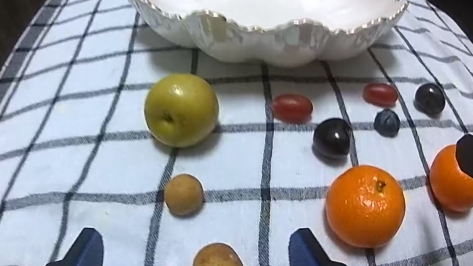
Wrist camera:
Am I right that the green apple near (180, 106) is wider than 1.1 inches? (yes/no)
Answer:
Yes.
Can I get the width of the small brown fruit near (183, 196) (inches)?
Answer:
0.9
Report the point-to-point distance between the white scalloped bowl near (283, 0) and the small brown fruit near (183, 196). Use inches.
Answer:
10.8
